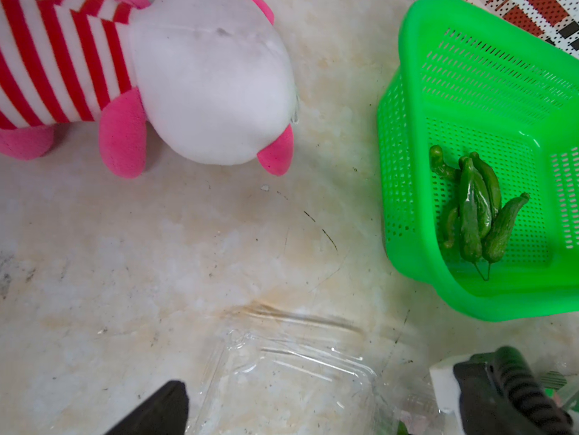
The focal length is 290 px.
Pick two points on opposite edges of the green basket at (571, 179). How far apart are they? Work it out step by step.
Physical size ~ 26.6 cm
Edge pixels: (494, 16), (530, 316)
Size in pixels = sqrt((530 - 494)**2 + (316 - 16)**2) = 302 px
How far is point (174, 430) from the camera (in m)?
0.090
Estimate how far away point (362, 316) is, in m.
0.278
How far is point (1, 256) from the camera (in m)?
0.180
